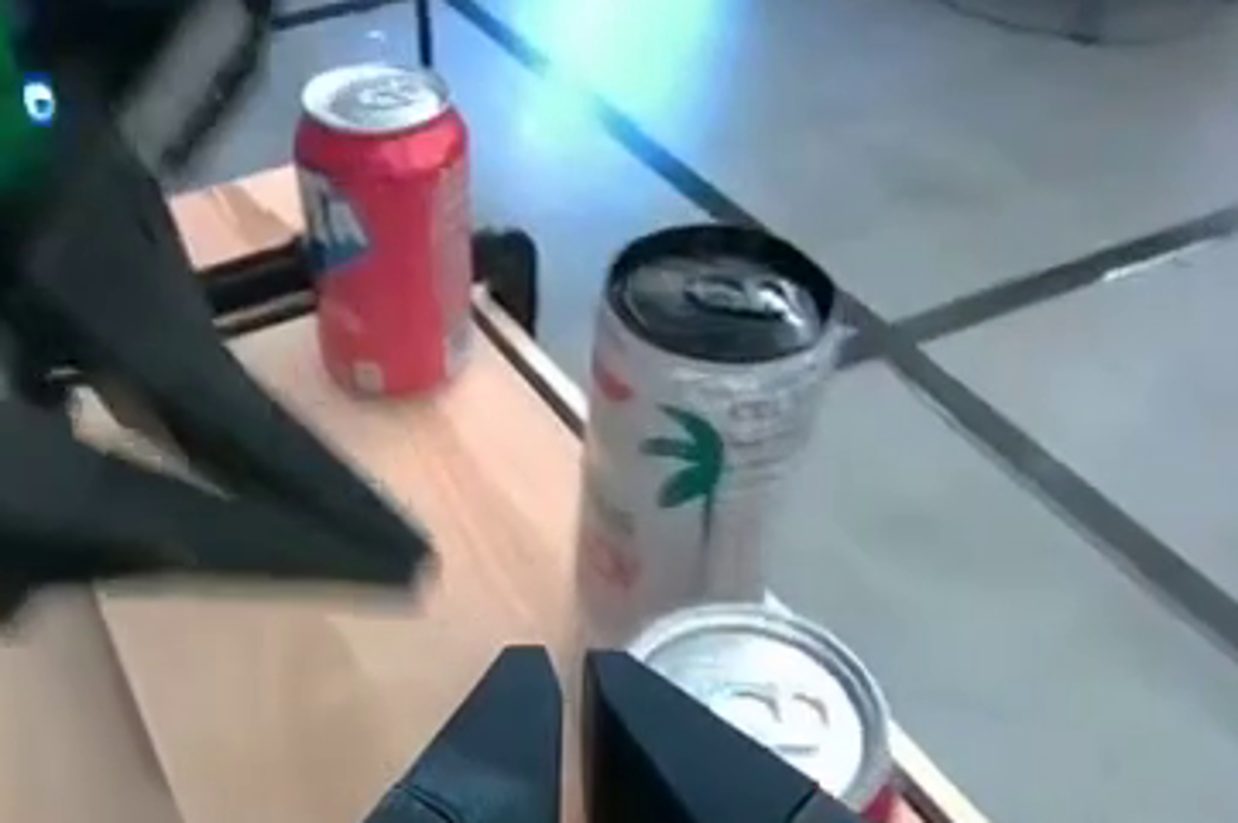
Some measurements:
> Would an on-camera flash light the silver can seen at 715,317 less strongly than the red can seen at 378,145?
no
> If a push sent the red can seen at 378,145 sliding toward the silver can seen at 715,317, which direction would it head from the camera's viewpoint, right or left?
right
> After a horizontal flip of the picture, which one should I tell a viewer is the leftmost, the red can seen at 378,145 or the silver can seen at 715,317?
the silver can
